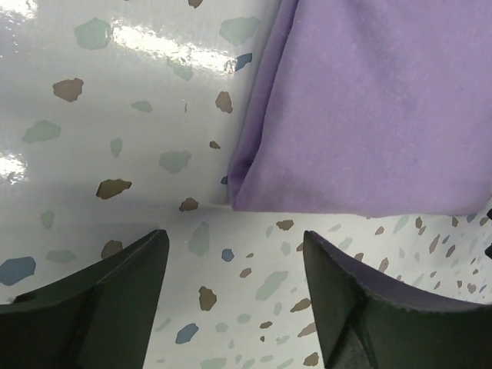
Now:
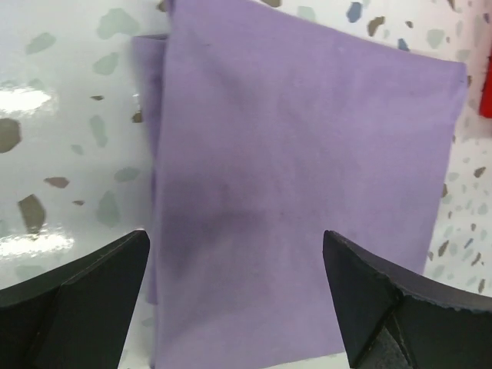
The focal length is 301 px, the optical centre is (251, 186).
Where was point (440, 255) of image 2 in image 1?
out of view
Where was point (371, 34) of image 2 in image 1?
out of view
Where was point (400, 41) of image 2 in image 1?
out of view
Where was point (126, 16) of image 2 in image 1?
out of view
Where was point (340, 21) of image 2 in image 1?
out of view
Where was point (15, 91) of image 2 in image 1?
out of view
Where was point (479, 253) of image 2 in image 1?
out of view
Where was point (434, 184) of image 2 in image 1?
out of view
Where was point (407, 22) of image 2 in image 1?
out of view
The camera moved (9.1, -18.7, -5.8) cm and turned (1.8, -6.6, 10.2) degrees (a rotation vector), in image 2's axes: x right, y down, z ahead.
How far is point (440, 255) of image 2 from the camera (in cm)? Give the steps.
In image 1: out of view, so can't triangulate
Estimated depth ≈ 32.7 cm
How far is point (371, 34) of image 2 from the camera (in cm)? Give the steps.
In image 1: out of view, so can't triangulate
Estimated depth ≈ 22.8 cm
